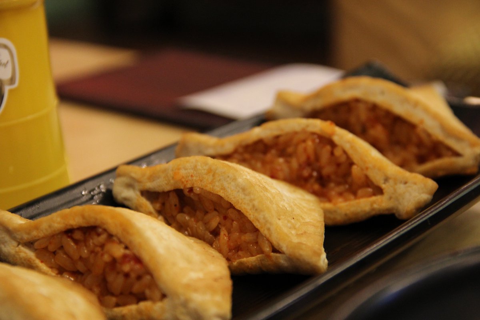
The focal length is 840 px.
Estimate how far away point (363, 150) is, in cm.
25.7
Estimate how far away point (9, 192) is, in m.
0.250
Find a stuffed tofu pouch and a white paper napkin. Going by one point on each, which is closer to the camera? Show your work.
Stuffed tofu pouch: at (321, 168), depth ≈ 26.4 cm
White paper napkin: at (259, 89), depth ≈ 39.3 cm
Compare the depths: 26.4 < 39.3
Closer to the camera: stuffed tofu pouch
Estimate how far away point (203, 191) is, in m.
0.232
